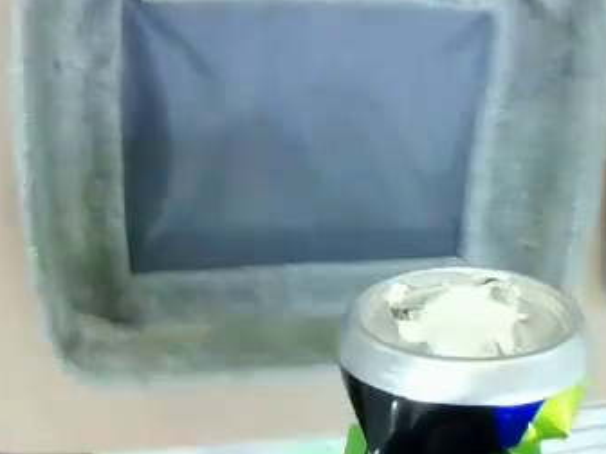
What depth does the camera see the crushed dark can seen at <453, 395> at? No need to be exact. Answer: Approximately 0.10 meters.
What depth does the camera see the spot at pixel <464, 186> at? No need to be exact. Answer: Approximately 0.39 meters.
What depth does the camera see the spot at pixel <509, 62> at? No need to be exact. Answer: Approximately 0.37 meters.
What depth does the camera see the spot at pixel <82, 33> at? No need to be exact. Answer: Approximately 0.33 meters.
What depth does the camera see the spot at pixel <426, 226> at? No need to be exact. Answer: Approximately 0.40 meters.
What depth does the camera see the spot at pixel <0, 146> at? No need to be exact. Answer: Approximately 0.36 meters.
